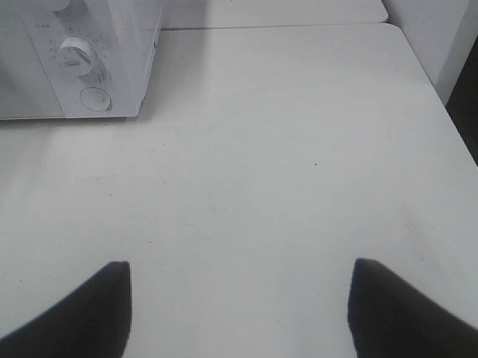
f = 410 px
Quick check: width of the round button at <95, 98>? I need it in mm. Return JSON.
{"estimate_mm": 35}

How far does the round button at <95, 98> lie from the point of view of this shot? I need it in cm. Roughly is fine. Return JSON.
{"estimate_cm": 50}

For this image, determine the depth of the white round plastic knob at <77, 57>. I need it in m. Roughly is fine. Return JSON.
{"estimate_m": 0.44}

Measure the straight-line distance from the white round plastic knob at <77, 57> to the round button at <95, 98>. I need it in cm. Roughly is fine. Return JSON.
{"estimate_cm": 7}

